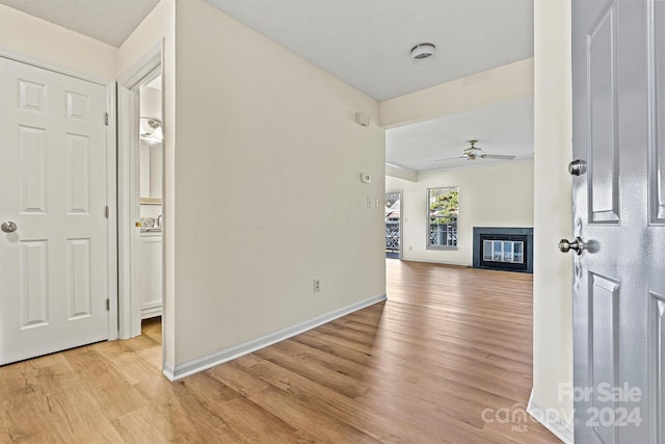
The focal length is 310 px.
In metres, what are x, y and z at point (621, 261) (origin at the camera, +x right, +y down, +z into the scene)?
(0.76, 0.10, 0.81)

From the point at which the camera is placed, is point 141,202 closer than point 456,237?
Yes

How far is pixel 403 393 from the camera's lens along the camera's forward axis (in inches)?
69.0

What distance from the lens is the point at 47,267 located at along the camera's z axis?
2234 mm

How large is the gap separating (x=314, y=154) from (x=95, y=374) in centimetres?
230

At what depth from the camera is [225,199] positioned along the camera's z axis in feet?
7.17

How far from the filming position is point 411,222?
8.53 m

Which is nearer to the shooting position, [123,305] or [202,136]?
[202,136]

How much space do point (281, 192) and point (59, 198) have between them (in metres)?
1.63

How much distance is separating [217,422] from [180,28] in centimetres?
226

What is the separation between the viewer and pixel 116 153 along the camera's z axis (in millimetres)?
2549

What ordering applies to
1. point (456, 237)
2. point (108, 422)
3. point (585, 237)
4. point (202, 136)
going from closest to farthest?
1. point (585, 237)
2. point (108, 422)
3. point (202, 136)
4. point (456, 237)

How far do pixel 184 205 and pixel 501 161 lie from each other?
22.8 feet

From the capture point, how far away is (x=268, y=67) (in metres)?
2.49

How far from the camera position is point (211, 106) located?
6.89 feet

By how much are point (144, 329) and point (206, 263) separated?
1.34 metres

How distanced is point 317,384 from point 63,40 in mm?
3045

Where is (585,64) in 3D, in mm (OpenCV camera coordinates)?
(859, -533, 1045)

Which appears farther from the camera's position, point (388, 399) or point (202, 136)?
point (202, 136)

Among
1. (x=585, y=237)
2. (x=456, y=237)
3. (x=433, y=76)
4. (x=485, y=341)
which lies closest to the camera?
(x=585, y=237)

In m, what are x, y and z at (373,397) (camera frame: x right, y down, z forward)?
(0.23, 0.97, 1.71)

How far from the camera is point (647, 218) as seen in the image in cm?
71

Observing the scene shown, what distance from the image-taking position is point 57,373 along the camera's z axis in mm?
1960
